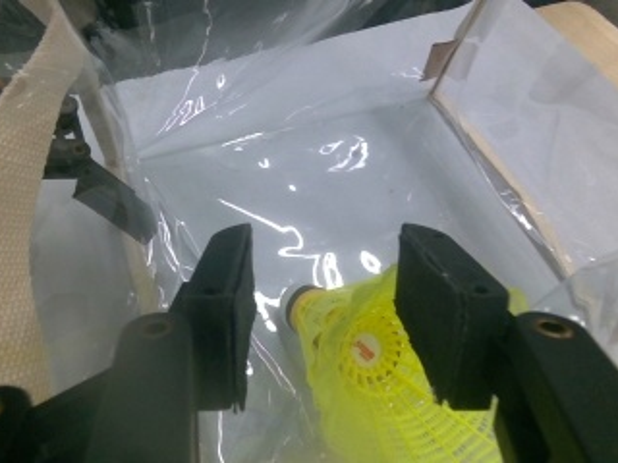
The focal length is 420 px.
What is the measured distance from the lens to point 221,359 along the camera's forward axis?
7.5 centimetres

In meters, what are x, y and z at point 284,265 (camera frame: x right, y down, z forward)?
(-0.015, 0.020, 0.248)

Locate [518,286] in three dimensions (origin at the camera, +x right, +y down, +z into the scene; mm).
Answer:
(125, 33, 257)

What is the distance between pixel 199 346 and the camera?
7.4 centimetres

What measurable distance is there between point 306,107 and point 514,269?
17.9 cm

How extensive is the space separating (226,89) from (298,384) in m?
0.22

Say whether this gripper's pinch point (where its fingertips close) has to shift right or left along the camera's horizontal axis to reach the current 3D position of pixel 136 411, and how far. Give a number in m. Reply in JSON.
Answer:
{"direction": "left", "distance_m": 0.026}

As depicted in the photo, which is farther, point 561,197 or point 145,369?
point 561,197

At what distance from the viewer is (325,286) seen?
245 mm

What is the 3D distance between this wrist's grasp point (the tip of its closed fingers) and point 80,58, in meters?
0.10

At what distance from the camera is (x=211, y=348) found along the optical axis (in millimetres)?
75

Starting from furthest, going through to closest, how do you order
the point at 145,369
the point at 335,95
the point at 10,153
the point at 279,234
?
the point at 335,95, the point at 279,234, the point at 10,153, the point at 145,369

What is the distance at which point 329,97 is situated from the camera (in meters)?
0.32

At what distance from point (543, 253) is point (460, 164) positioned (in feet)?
0.26

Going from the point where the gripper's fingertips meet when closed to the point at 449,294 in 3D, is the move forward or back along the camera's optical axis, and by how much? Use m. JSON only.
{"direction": "back", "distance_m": 0.033}

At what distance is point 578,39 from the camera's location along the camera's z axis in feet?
1.37

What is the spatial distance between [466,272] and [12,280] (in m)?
0.12

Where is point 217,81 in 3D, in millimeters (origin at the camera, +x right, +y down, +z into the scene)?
(-70, -113, 313)

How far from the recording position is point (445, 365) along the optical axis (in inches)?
3.17

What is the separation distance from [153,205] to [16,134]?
0.14 meters

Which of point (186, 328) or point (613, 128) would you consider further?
point (613, 128)

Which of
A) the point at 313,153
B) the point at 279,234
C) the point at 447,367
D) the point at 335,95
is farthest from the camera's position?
the point at 335,95

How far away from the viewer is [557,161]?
308 mm

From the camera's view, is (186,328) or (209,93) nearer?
(186,328)

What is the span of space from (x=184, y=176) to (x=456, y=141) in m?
0.19

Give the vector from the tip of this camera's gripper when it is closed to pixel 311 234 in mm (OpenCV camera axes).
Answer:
(-2, -7, 147)

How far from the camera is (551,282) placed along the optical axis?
26.1cm
